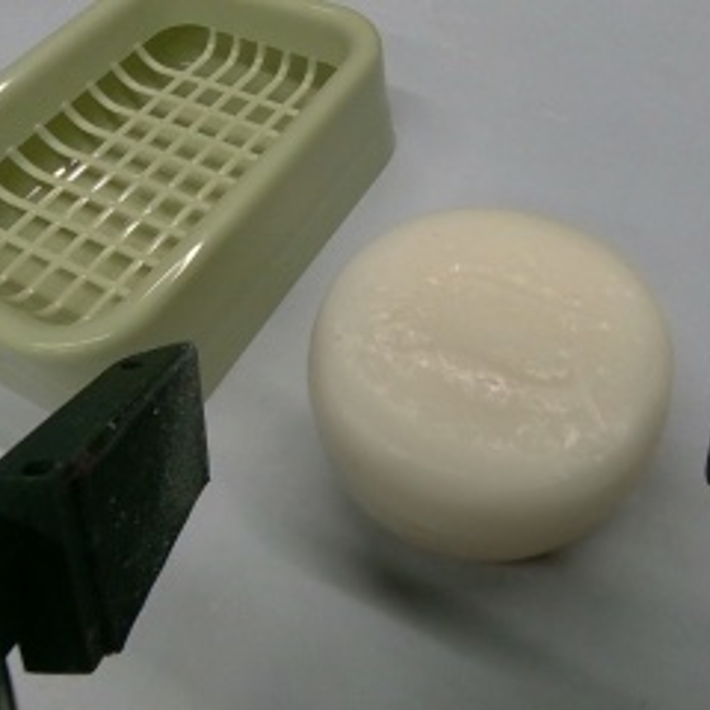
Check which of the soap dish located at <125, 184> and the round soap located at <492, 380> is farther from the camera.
the soap dish
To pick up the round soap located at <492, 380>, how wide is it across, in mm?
60mm
